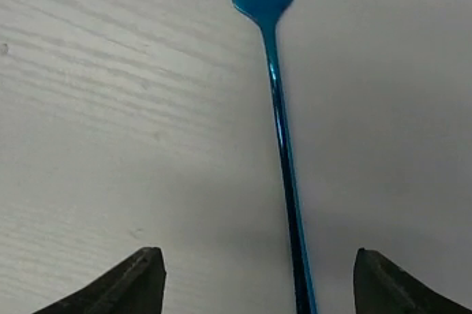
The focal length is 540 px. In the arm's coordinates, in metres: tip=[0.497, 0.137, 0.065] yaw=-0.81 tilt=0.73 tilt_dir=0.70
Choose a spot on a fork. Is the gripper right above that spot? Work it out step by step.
Fork: pixel (281, 156)
Spot straight below the gripper: (251, 215)
Error right in the image: about 0.012 m
Error up in the image: about 0.023 m
Image right, in the arm's axes = (cos(yaw), sin(yaw)) = (cos(-0.81), sin(-0.81)) = (0.689, -0.724)
Image up, in the arm's axes = (-sin(yaw), cos(yaw)) = (0.724, 0.689)
Move = error right * image right + error up * image up = 0.012 * (0.689, -0.724) + 0.023 * (0.724, 0.689) = (0.025, 0.007) m
Goal = tip + move = (0.497, 0.137) + (0.025, 0.007) = (0.522, 0.144) m
Length of the move = sqrt(0.025^2 + 0.007^2) = 0.026 m
Lined up (within 0.02 m)? 0.026 >= 0.02, so no
